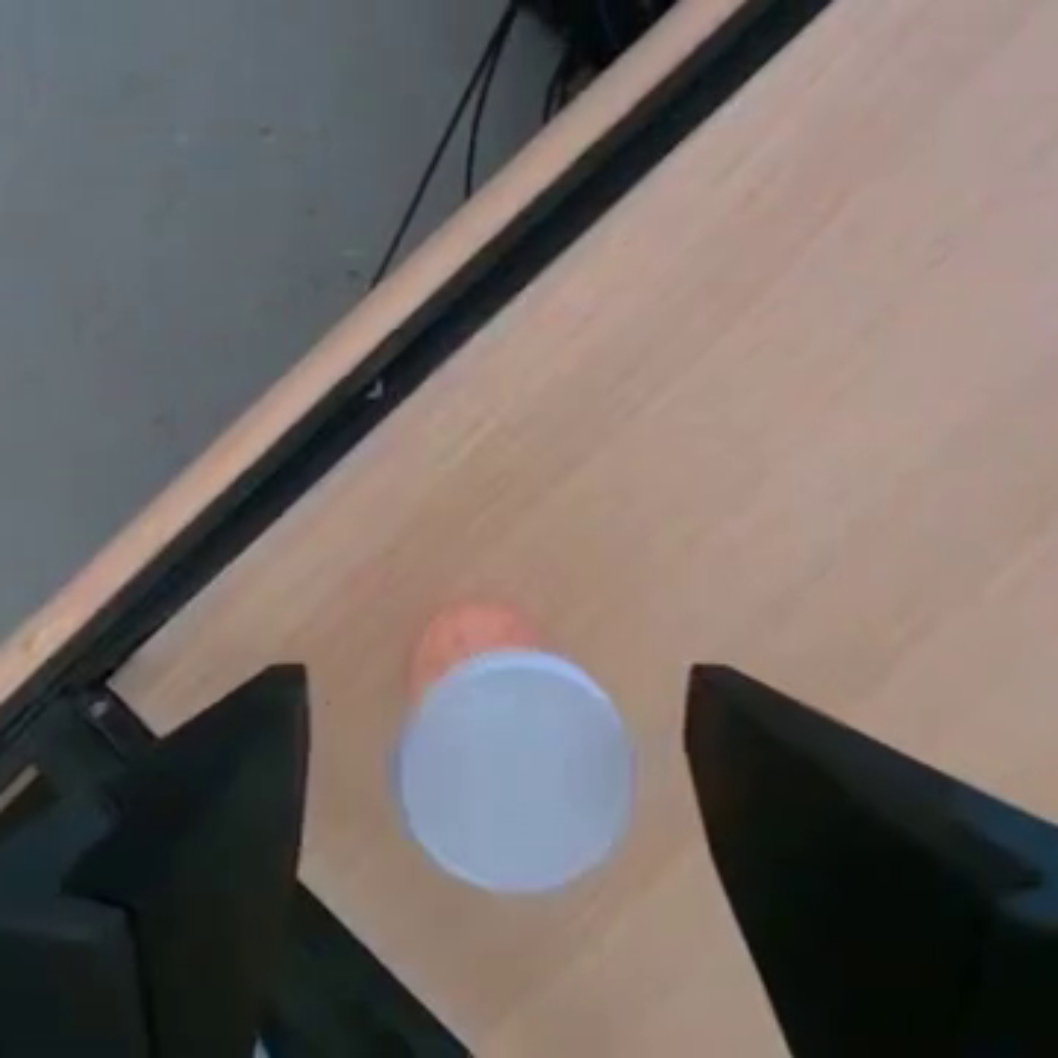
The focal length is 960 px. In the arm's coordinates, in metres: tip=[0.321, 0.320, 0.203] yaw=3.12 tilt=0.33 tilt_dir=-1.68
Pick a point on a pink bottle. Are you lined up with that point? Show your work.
Pink bottle: at (509, 756)
Going straight down, the gripper lands at: (518, 704)
Gap right in the image ≈ -0.002 m
Gap up in the image ≈ -0.004 m
Image right, in the arm's axes = (cos(yaw), sin(yaw)) = (cos(3.12), sin(3.12)) = (-1.000, 0.022)
Image up, in the arm's axes = (-sin(yaw), cos(yaw)) = (-0.022, -1.000)
Move = gap right × image right + gap up × image up = -0.002 × (-1.000, 0.022) + (-0.004) × (-0.022, -1.000) = (0.002, 0.004) m
New position = tip + move = (0.321, 0.320) + (0.002, 0.004) = (0.323, 0.324) m
Length of the move = √(0.002² + 0.004²) = 0.004 m
Lined up (within 0.02 m)? 0.004 < 0.02, so yes
